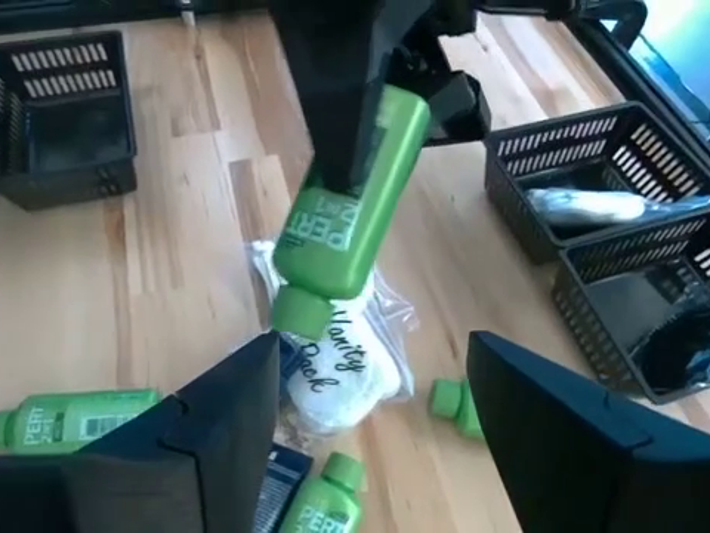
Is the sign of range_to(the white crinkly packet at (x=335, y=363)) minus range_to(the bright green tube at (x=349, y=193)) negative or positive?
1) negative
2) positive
2

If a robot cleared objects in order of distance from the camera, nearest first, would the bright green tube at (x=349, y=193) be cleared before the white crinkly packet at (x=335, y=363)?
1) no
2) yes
2

